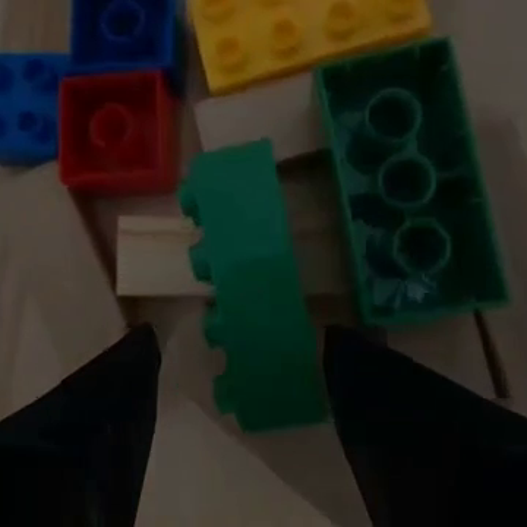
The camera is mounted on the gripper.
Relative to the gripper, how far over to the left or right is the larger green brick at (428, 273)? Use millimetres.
40 millimetres to the right.
